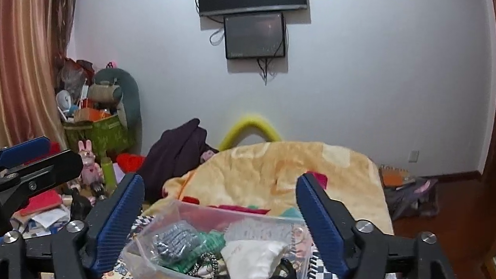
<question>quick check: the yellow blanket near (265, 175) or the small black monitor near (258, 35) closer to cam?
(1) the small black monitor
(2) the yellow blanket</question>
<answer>(2)</answer>
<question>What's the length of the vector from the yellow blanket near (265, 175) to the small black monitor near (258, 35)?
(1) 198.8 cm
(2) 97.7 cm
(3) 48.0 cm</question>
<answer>(2)</answer>
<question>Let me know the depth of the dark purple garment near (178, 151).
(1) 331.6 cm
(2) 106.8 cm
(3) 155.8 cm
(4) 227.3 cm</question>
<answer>(2)</answer>
